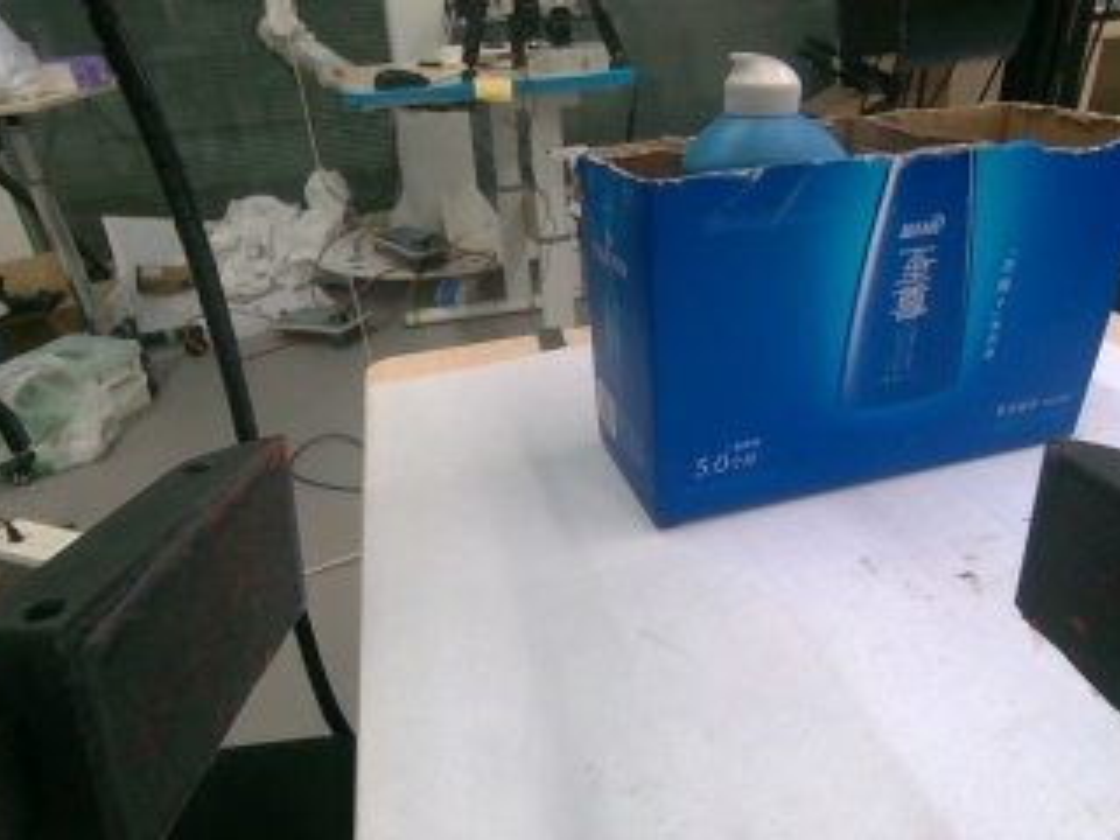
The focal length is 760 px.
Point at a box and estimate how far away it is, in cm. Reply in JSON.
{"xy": [848, 306], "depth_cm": 42.5}
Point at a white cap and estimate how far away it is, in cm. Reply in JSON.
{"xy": [761, 96], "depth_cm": 43.2}
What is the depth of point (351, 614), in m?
1.706
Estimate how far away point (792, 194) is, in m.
0.387
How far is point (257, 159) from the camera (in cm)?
326.0
